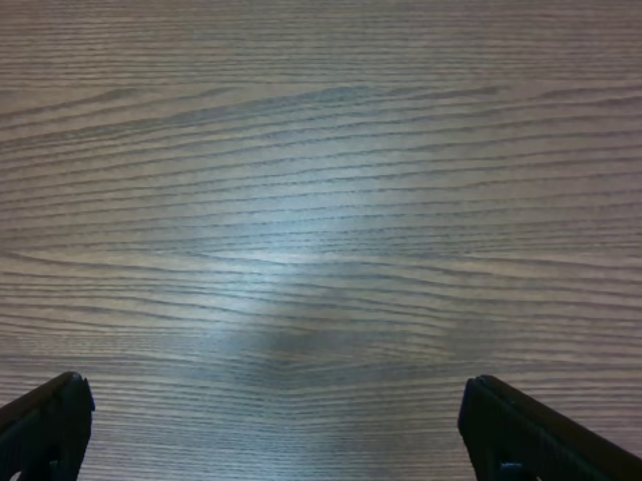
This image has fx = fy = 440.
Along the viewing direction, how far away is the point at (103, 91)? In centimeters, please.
Roughly 30.1cm
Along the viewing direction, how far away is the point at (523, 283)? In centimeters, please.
Roughly 30.8cm
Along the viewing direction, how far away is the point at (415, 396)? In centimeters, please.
Roughly 29.7cm
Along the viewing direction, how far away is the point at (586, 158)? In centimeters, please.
Roughly 31.8cm
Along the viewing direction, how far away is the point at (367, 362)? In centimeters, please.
Roughly 29.6cm
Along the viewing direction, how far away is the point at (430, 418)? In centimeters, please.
Roughly 29.6cm
